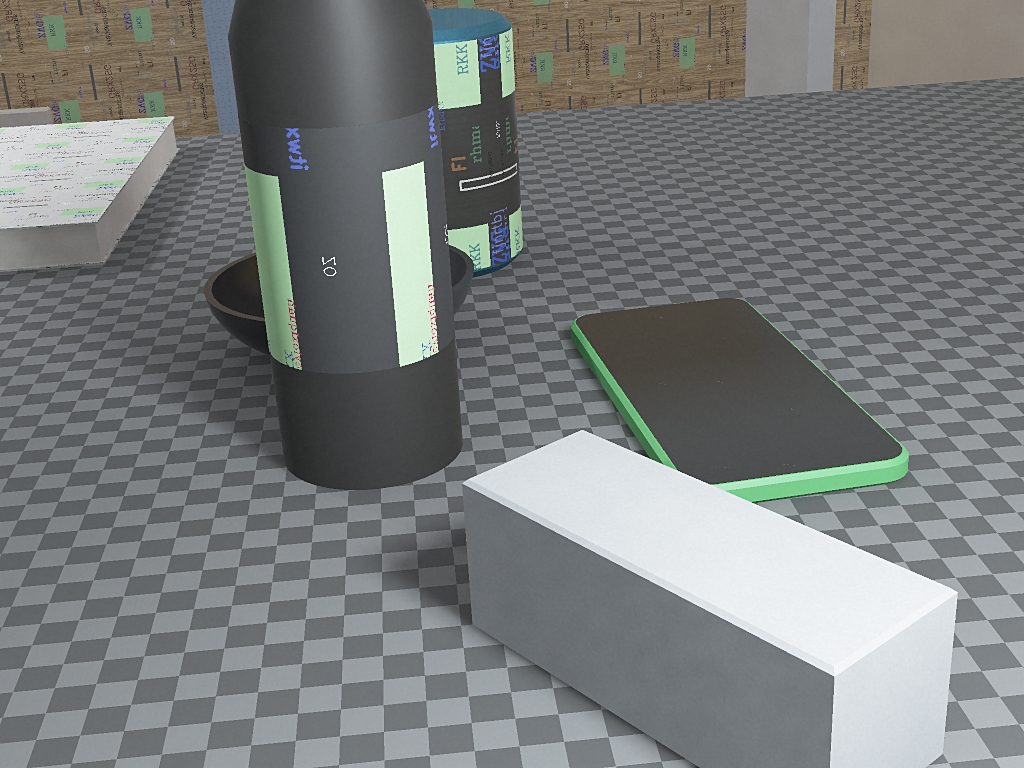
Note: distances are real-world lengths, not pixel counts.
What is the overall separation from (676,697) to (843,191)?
46.5 centimetres

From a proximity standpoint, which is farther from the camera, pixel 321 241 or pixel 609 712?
pixel 321 241

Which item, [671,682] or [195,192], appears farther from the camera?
[195,192]

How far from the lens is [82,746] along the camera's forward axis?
1.033ft

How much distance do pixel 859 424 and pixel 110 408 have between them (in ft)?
0.872

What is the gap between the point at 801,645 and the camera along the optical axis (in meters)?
0.263

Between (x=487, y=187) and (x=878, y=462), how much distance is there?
0.811 feet

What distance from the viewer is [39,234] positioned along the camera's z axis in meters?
0.649

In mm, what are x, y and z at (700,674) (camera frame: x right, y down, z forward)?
(40, 61, 285)

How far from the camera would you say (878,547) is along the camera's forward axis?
37.8 cm

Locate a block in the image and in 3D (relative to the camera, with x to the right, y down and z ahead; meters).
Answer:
[707,613], at (0.040, 0.047, 0.278)

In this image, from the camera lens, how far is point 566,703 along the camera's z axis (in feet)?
1.051

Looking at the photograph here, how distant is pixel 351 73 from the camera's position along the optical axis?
0.375m

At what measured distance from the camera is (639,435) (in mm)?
442

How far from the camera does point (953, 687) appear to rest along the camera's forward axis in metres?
0.318

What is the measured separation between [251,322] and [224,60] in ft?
9.145

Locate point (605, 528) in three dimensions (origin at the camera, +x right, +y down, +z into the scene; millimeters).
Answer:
(21, 33, 308)
